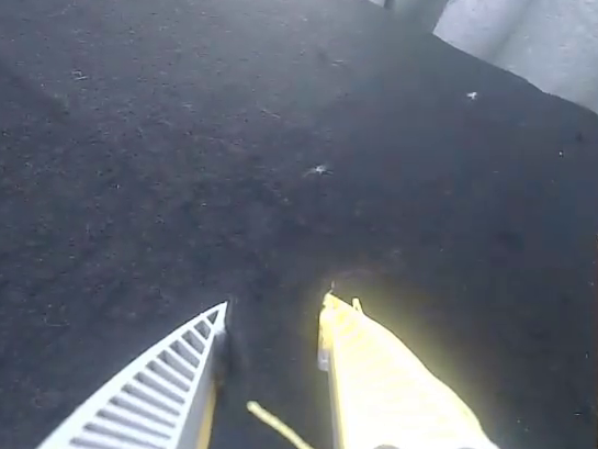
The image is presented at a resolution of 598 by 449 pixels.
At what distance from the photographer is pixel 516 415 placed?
219mm

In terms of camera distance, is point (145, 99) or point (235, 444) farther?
point (145, 99)

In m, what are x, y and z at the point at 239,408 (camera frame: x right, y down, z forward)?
(-0.023, 0.072, 0.193)

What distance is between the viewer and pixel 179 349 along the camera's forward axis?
114mm

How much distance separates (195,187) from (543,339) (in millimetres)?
190

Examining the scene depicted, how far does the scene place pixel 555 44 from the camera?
576mm

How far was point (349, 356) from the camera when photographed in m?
0.110

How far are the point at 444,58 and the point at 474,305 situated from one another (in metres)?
0.228

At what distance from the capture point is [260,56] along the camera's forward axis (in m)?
0.347

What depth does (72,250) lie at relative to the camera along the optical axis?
0.220 metres

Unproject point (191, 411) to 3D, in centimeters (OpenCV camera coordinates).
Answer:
(-2.1, 3.6, 9.4)

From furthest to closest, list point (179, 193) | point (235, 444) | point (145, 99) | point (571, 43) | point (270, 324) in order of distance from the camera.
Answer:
point (571, 43)
point (145, 99)
point (179, 193)
point (270, 324)
point (235, 444)

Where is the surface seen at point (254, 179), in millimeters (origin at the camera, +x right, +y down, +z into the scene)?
(-25, -25, 272)

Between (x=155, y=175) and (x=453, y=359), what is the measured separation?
0.563ft

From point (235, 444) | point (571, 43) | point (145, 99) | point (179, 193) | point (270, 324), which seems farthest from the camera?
point (571, 43)

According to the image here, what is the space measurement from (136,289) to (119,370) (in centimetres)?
3.7

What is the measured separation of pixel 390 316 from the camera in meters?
0.236

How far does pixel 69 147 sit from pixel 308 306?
14.9cm

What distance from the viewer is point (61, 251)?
0.715 feet

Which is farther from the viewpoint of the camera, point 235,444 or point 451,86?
point 451,86

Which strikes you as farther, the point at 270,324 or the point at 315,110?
the point at 315,110

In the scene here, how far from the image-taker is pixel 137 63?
313 millimetres

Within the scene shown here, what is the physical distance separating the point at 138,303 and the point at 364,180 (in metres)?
0.146
